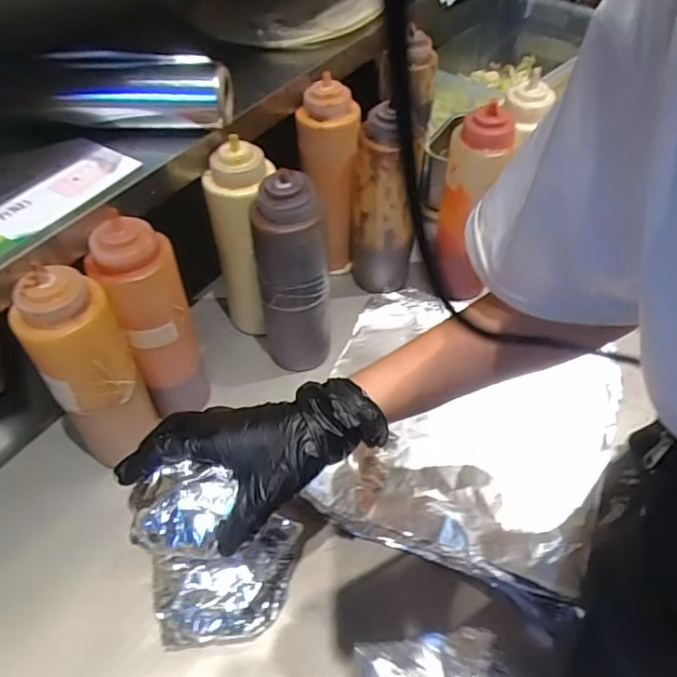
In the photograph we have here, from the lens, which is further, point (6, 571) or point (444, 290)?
point (444, 290)

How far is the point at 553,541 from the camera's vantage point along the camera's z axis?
56.9cm

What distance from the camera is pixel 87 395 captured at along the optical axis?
1.717 ft

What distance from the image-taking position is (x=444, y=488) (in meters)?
0.612

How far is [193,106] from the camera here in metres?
0.543

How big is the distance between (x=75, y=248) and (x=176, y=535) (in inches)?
10.77

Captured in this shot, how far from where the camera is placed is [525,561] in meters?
0.555

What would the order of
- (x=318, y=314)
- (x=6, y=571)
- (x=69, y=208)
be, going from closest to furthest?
(x=69, y=208)
(x=6, y=571)
(x=318, y=314)

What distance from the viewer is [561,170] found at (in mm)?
299

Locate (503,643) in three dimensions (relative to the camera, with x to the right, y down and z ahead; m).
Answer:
(0.150, 0.277, 0.531)

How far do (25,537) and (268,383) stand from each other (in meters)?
0.299

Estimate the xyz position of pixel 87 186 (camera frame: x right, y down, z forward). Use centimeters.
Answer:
(-22.2, -13.5, 50.9)

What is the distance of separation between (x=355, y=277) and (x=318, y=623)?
1.491 feet

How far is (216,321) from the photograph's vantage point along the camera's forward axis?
74.8 centimetres

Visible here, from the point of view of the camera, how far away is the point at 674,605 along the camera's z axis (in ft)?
1.398

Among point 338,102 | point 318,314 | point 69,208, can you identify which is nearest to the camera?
point 69,208

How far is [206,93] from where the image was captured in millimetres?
540

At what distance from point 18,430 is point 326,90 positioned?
0.525 meters

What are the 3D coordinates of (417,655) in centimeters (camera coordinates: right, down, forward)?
(4.1, 16.6, 30.5)

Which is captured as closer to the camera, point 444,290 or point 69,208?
point 69,208

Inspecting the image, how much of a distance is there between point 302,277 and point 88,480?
12.34 inches

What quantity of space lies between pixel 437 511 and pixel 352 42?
56.1cm

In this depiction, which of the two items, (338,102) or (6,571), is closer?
(6,571)
